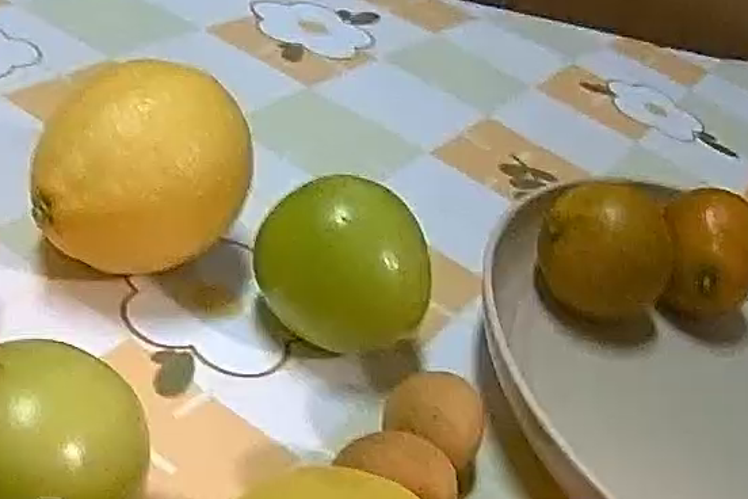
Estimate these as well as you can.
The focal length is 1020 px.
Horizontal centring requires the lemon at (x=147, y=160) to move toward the right.
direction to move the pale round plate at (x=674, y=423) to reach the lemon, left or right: left
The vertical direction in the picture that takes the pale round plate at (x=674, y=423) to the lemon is up.
